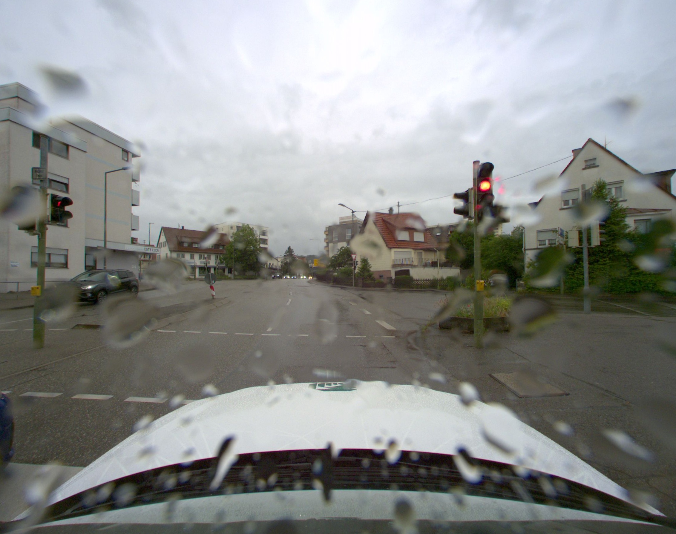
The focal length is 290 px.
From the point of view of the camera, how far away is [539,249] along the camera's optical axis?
23.6m

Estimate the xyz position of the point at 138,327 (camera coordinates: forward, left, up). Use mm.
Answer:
(7303, 5188, -1555)

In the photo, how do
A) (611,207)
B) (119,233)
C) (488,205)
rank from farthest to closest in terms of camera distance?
(119,233), (611,207), (488,205)

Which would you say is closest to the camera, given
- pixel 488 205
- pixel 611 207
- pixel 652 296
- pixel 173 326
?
pixel 488 205

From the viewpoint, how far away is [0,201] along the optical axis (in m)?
19.4

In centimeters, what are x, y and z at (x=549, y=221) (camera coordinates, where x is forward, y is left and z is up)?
(2322, -1641, 351)

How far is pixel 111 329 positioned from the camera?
720cm

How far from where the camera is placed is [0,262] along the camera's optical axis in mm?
19220

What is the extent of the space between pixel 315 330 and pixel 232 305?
27.8ft

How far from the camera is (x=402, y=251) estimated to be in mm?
33544

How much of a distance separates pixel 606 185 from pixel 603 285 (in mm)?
6574

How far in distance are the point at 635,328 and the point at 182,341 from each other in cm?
1021

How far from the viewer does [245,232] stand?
244ft

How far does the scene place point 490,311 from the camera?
23.0ft

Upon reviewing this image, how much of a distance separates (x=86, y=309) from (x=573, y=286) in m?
27.2

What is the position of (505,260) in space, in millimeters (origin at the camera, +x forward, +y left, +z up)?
(28784, -16230, 574)

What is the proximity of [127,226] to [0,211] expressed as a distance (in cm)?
1100

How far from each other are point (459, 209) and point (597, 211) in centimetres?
2008

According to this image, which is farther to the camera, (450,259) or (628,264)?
(450,259)

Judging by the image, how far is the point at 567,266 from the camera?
20.4 m

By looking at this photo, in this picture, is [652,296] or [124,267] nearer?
[652,296]

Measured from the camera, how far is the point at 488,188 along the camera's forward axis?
5428 mm

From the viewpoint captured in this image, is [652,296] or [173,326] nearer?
[173,326]
